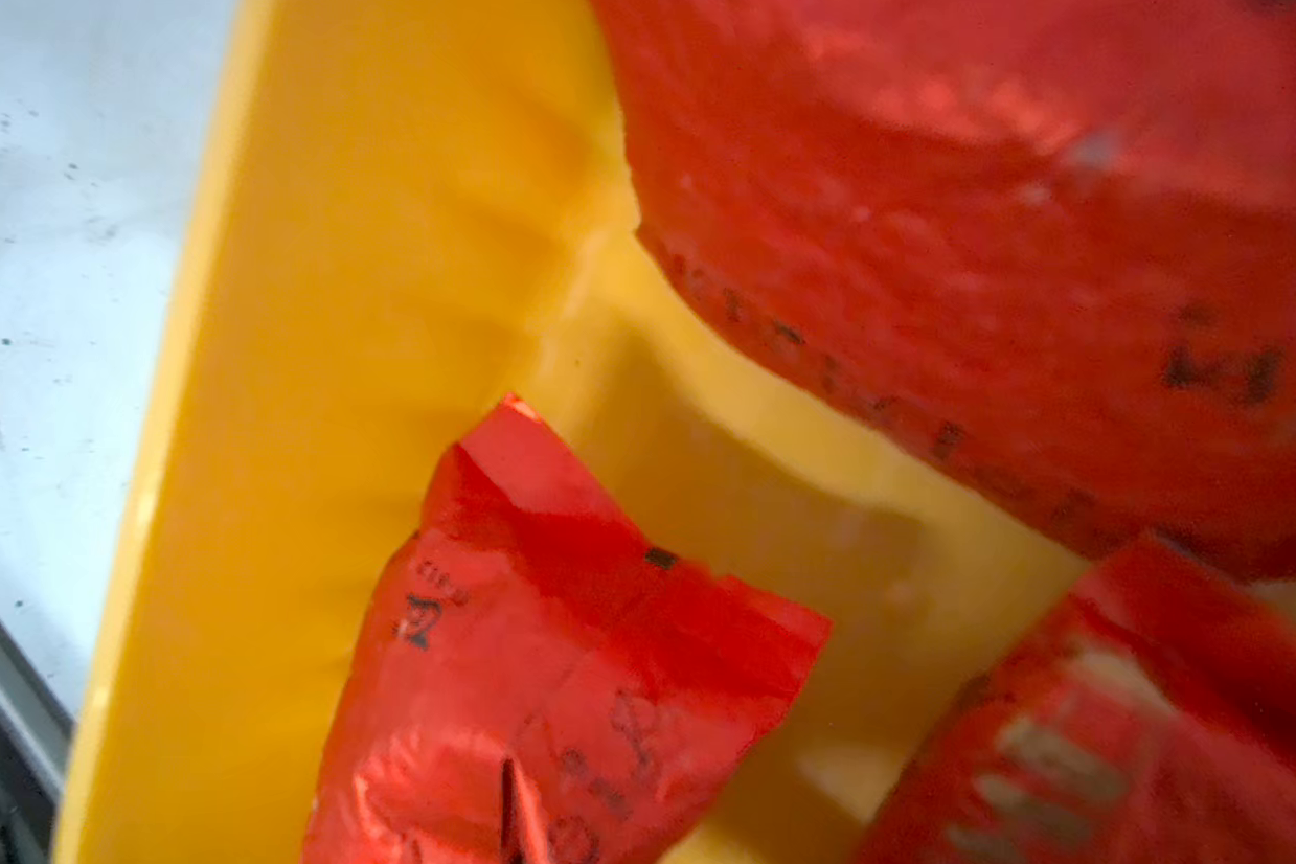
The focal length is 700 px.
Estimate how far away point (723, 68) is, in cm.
6.0
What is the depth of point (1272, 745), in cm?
6.3
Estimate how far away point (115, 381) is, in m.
0.208
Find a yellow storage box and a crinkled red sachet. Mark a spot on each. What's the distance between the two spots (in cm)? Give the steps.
Yellow storage box: at (414, 267), depth ≈ 10.0 cm
Crinkled red sachet: at (568, 667), depth ≈ 8.0 cm
Difference across the image ≈ 5.3 cm
Depth difference = 10.0 − 8.0 = 2.0 cm
Straight-line distance = √(difference across the image² + depth difference²) = √(5.3² + 2.0²) = 5.7 cm
